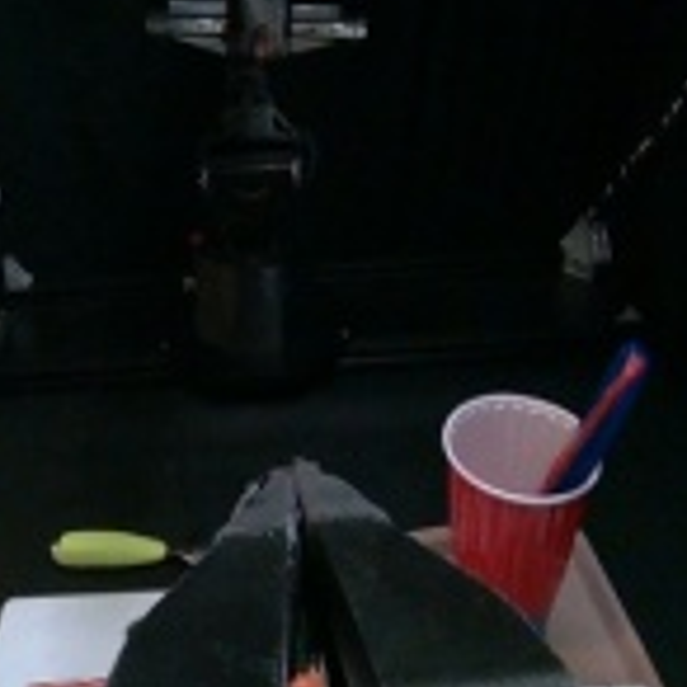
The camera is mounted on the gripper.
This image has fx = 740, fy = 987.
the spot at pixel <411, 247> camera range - 964 millimeters
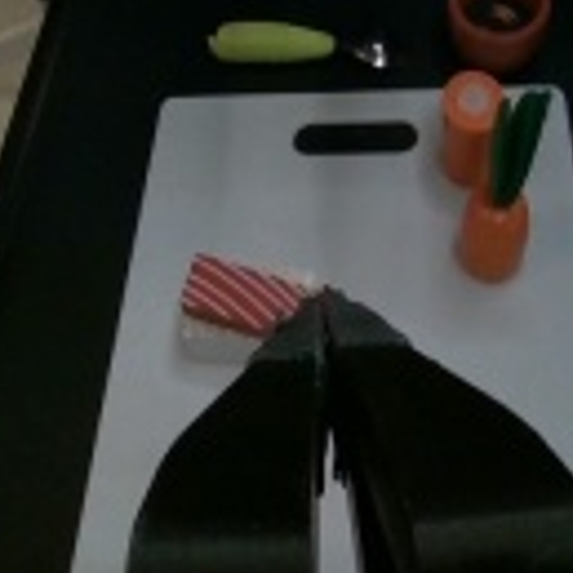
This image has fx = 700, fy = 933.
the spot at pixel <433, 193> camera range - 435 millimeters
